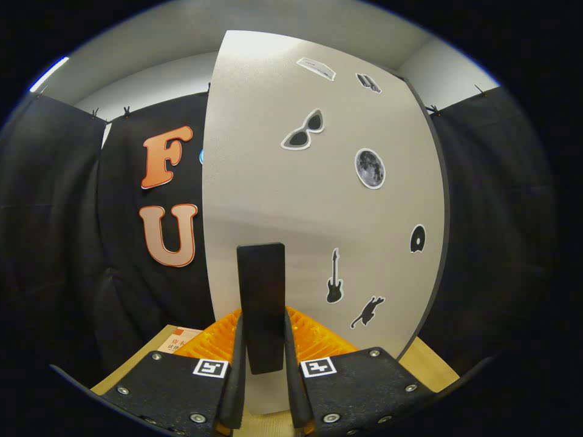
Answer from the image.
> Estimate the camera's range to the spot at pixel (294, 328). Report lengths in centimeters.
10.7cm.
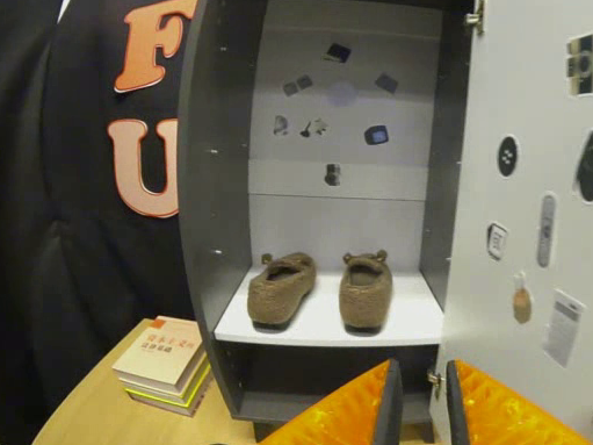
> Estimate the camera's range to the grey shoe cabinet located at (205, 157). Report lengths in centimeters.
48.4cm.
